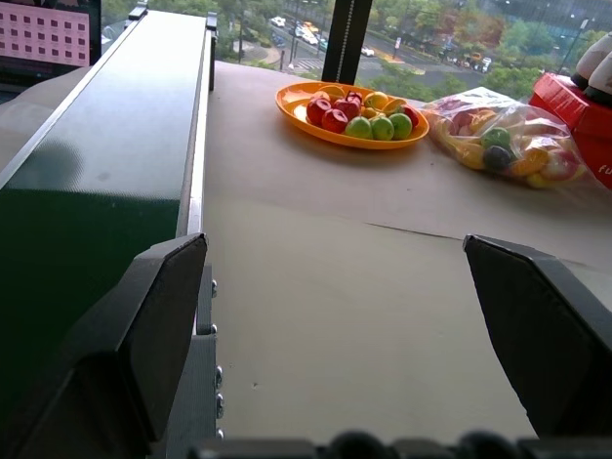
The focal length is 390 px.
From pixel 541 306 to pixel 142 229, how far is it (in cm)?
13.8

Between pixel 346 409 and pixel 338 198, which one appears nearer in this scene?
pixel 346 409

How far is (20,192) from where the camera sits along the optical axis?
159 millimetres

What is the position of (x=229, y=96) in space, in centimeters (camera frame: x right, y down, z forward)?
(-10.1, -17.6, 50.7)

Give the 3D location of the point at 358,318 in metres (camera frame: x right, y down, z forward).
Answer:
(0.031, 0.053, 0.229)

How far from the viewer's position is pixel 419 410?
7.32 inches

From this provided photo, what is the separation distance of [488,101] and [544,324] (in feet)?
1.559

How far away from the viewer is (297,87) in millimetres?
515

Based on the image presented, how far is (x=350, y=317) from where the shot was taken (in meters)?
0.229

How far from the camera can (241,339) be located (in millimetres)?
204

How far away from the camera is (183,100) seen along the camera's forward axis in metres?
0.278

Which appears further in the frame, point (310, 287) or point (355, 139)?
point (355, 139)

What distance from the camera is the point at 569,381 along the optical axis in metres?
0.065

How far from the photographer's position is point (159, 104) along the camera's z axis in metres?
0.265

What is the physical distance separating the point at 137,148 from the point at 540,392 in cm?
21.2

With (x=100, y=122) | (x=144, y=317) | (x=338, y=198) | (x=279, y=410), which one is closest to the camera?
(x=144, y=317)

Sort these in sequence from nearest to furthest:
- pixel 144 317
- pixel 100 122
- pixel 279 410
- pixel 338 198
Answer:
pixel 144 317 < pixel 279 410 < pixel 100 122 < pixel 338 198

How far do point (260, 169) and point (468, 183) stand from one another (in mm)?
222

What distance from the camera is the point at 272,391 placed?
0.182 m

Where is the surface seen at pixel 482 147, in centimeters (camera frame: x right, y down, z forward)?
(19.6, -9.1, 42.5)

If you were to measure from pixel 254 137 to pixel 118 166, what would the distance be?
9.23 inches

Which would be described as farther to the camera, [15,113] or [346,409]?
[15,113]

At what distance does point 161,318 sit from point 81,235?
0.309 ft
